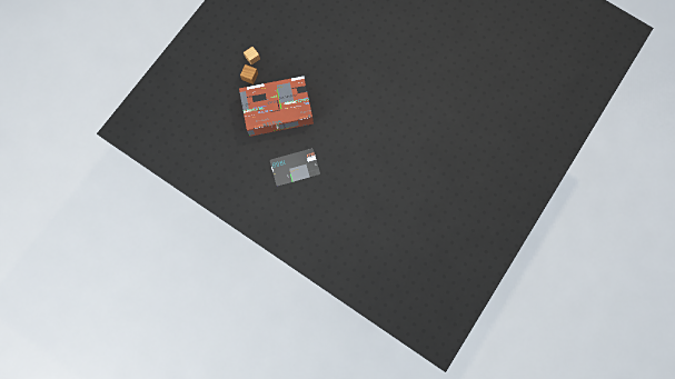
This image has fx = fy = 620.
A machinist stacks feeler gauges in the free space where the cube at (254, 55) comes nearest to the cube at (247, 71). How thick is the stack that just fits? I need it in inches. Approximately 0.5 in
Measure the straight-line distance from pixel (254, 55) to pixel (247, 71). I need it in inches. Approximately 1.5 in
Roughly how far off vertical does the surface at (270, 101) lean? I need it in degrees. Approximately 90°
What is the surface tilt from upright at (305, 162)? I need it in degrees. Approximately 90°
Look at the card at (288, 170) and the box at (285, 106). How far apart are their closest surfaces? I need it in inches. Approximately 1.9 in
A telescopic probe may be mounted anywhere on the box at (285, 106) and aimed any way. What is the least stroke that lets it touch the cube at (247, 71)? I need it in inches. Approximately 0.8 in
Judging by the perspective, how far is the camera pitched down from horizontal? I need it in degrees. Approximately 78°
